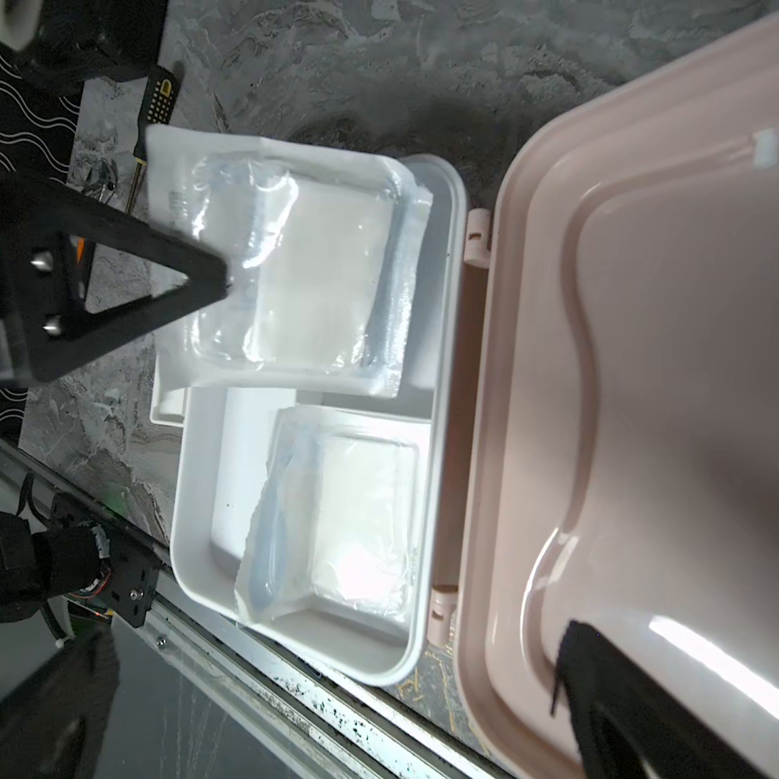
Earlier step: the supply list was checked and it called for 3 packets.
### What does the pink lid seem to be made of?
It seems to be made of smooth, glossy plastic.

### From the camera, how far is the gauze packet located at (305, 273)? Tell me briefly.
Maybe 19.4 cm.

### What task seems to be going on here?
Moving sealed packets into or out of a box.

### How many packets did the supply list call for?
3 packets

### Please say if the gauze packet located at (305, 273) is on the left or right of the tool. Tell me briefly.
Left, that's it.

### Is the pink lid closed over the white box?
No, it's open.

